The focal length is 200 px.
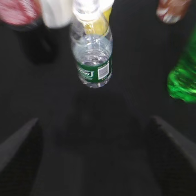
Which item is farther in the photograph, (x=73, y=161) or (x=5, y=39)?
(x=5, y=39)

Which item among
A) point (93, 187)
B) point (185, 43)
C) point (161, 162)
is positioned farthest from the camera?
point (185, 43)

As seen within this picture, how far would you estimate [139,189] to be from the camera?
279 millimetres

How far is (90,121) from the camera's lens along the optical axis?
316 millimetres

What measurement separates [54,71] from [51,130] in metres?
0.104

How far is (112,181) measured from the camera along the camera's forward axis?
0.284 meters

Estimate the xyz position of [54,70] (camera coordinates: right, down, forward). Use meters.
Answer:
(-0.076, -0.049, 0.350)

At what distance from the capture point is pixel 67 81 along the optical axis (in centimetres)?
34.1

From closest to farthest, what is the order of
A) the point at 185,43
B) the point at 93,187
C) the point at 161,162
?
the point at 161,162, the point at 93,187, the point at 185,43

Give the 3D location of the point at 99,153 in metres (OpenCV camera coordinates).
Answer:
(0.002, 0.082, 0.298)

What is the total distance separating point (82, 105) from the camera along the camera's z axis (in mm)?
325

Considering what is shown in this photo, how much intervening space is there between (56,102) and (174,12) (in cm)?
28.2

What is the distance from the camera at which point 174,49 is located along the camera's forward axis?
357 millimetres

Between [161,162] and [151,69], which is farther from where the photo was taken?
[151,69]

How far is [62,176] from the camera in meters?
0.290

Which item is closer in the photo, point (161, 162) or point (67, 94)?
point (161, 162)

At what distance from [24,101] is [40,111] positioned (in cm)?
3.5

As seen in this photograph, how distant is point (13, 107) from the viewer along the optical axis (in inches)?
13.01

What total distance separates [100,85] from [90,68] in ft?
0.223

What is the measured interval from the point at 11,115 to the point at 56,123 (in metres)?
0.076

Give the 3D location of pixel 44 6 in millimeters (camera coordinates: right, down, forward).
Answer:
(-96, -163, 353)

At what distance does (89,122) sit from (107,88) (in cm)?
6.4

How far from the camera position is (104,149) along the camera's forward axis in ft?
0.983
